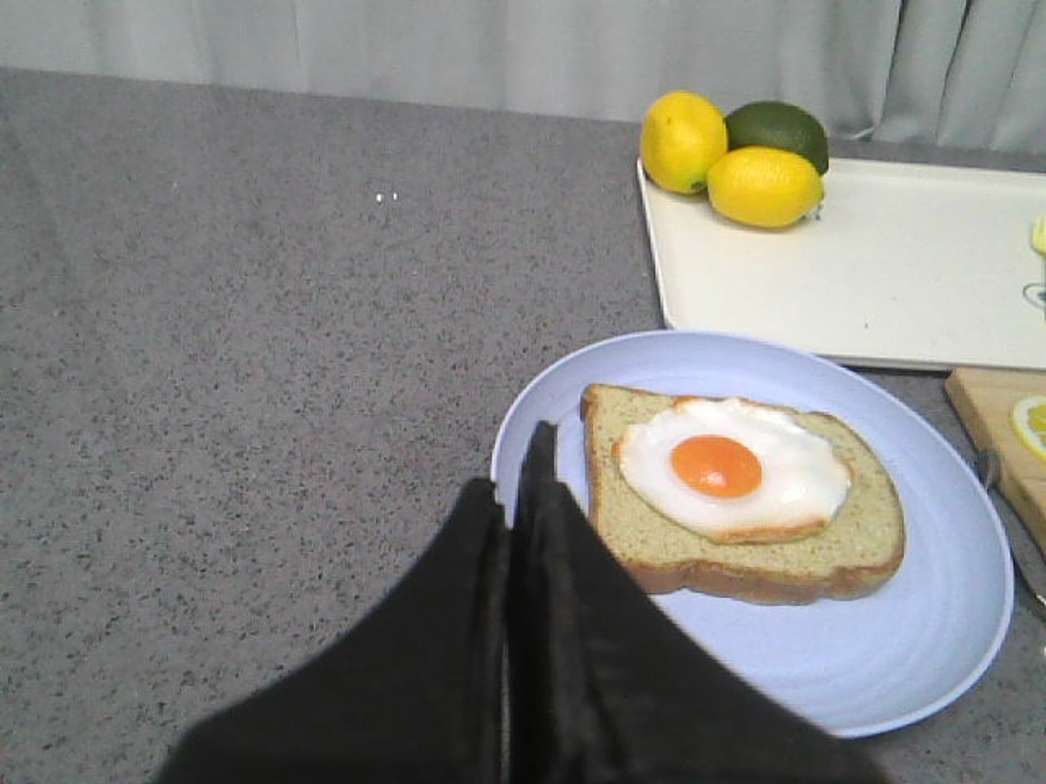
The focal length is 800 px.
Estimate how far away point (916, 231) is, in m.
0.607
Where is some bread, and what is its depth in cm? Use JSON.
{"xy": [844, 562], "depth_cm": 34.2}
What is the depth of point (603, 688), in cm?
6.7
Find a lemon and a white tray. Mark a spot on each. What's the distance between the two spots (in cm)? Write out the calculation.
Lemon: pixel (683, 126), depth ≈ 59.6 cm
White tray: pixel (917, 270), depth ≈ 56.4 cm
Offset across the image ≈ 19.1 cm
Depth offset = 59.6 - 56.4 = 3.2 cm
Straight-line distance = √(offset across the image² + depth offset²) = √(19.1² + 3.2²) = 19.4 cm
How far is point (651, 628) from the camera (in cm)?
7.9
